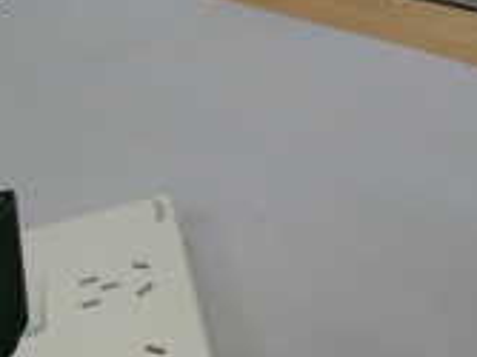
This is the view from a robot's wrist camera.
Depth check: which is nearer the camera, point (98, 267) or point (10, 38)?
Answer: point (98, 267)
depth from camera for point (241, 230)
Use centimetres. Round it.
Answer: 31 centimetres
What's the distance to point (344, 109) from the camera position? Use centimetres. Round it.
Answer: 37 centimetres
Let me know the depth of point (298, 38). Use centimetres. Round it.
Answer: 44 centimetres
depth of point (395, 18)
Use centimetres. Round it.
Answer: 47 centimetres
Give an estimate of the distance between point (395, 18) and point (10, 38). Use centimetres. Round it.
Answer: 31 centimetres
